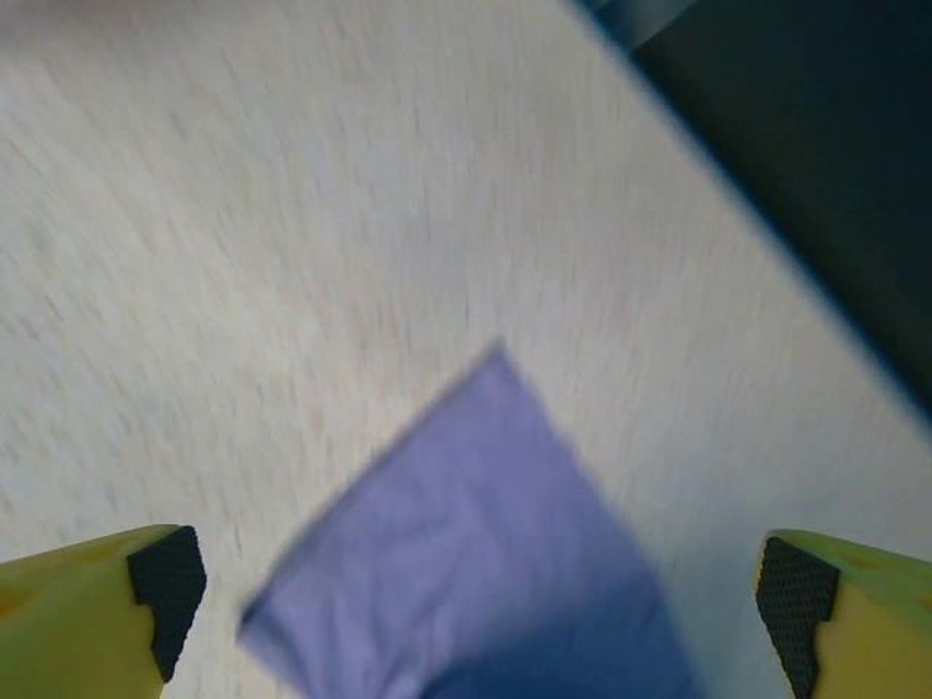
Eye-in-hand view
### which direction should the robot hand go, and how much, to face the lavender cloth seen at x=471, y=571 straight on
1 millimetre left and 174 millimetres down

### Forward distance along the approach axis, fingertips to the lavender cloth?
Approx. 151 millimetres

